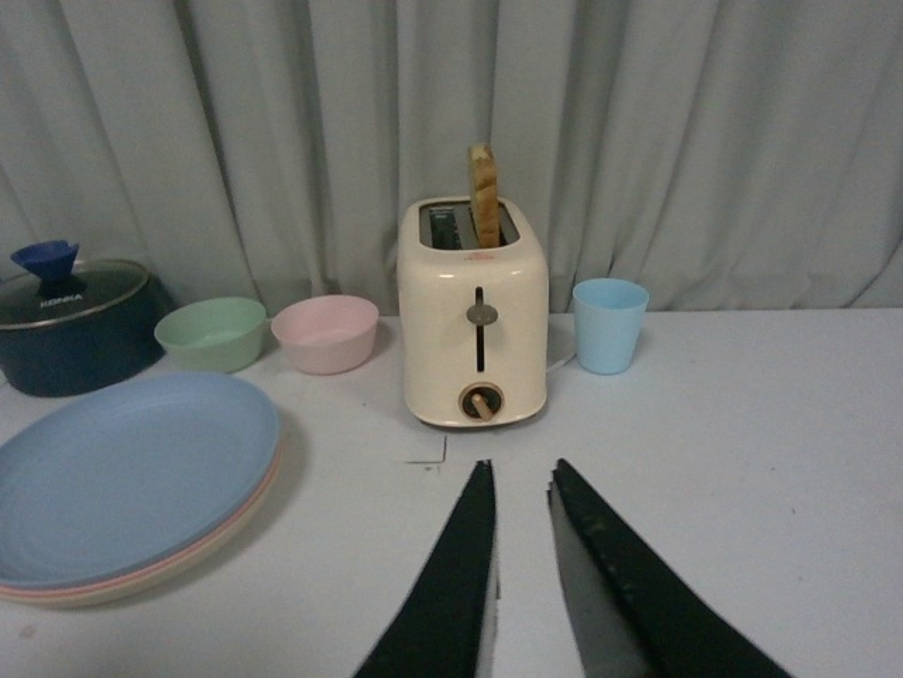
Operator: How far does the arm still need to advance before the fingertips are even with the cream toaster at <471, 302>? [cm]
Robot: 33
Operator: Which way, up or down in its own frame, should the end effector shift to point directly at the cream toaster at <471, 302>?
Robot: down
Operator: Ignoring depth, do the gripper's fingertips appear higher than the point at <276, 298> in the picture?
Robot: no
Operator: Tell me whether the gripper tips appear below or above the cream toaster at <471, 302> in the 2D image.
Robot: below
